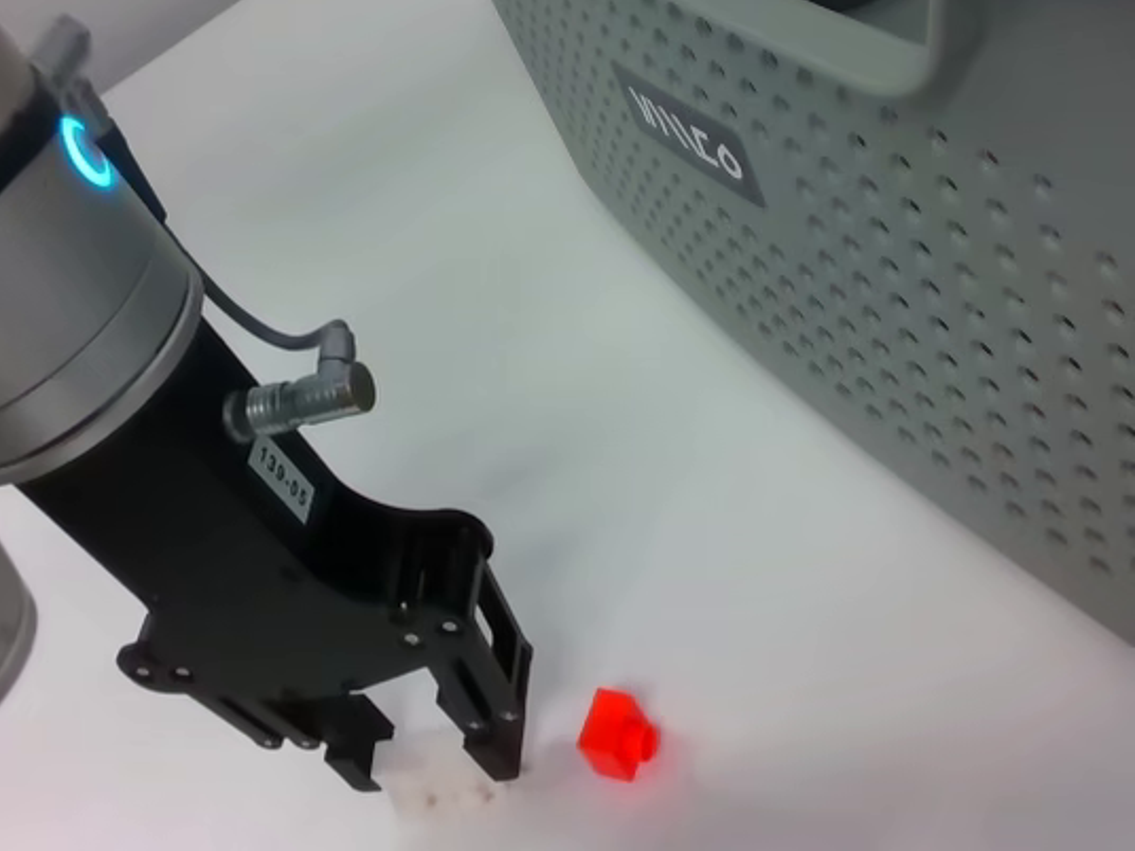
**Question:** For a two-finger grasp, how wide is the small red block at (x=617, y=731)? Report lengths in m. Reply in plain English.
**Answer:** The width across the small red block at (x=617, y=731) works out to 0.019 meters.

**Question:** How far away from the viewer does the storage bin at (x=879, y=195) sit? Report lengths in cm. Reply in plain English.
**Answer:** From the viewpoint of this photo, the storage bin at (x=879, y=195) is 22.9 centimeters away.

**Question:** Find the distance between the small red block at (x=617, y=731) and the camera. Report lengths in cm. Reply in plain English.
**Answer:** The depth of the small red block at (x=617, y=731) is 30.0 centimeters.

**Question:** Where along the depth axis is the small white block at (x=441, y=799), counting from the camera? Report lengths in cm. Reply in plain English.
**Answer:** The small white block at (x=441, y=799) has a depth from the camera of 32.2 centimeters.

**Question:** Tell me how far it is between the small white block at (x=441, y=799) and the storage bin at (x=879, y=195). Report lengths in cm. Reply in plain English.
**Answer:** The segment joining the small white block at (x=441, y=799) and the storage bin at (x=879, y=195) has a length of 18.6 centimeters.

